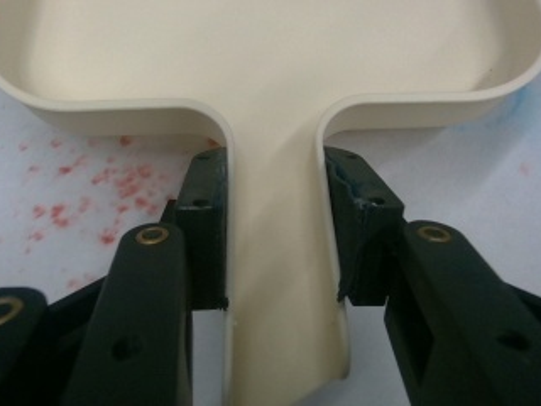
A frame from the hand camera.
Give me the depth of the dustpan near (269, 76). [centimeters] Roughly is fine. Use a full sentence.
The distance from the camera to the dustpan near (269, 76) comes out to 13 centimetres.
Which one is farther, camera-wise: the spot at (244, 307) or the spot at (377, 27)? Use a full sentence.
Comparing how far the spot at (244, 307) and the spot at (377, 27) are from the camera, the farther is the spot at (377, 27).
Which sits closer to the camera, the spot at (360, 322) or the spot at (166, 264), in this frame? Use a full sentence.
In the depth comparison of the spot at (360, 322) and the spot at (166, 264), the closer one is the spot at (166, 264).
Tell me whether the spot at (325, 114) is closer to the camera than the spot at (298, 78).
yes
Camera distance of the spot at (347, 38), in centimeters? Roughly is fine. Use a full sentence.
The distance from the camera to the spot at (347, 38) comes out to 13 centimetres.
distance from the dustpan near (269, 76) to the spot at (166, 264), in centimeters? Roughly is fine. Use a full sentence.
The straight-line distance between the dustpan near (269, 76) and the spot at (166, 264) is 9 centimetres.
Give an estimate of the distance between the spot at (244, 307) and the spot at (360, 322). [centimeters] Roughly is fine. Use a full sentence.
The spot at (244, 307) and the spot at (360, 322) sit about 4 centimetres from each other.
